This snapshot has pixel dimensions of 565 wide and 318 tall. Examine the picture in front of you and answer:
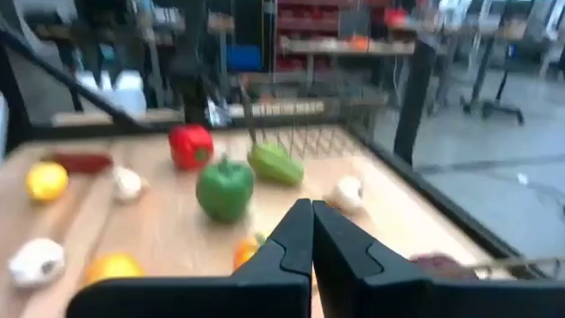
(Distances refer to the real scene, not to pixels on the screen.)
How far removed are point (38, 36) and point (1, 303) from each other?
0.321m

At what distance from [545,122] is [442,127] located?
1.379 metres

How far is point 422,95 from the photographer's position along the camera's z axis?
196.3cm

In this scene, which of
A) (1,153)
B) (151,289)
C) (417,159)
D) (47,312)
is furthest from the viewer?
(417,159)

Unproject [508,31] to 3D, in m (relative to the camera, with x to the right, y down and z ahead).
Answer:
(2.732, -1.549, 3.703)

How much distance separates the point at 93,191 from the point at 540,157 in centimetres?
349.3

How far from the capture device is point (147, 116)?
795 millimetres

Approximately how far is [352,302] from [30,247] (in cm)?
39.2

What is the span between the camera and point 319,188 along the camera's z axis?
0.537 meters

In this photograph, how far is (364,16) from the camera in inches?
142.69

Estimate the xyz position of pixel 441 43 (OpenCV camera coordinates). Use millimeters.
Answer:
(1818, -1322, 3513)

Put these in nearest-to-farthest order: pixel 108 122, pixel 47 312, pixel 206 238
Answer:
1. pixel 47 312
2. pixel 206 238
3. pixel 108 122

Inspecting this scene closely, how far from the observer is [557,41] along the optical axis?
3865 mm

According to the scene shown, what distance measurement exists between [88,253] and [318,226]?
0.395 metres

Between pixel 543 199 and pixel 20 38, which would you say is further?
pixel 543 199

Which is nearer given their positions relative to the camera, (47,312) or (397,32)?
(47,312)

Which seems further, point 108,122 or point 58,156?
point 108,122

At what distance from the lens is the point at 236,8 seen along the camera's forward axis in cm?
387.8

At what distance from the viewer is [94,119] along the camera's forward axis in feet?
2.400

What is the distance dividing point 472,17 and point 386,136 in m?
1.911

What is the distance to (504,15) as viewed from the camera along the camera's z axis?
363.8cm

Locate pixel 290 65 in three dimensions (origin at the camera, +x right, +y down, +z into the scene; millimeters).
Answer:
(108, -1240, 4107)

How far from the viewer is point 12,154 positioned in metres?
0.605
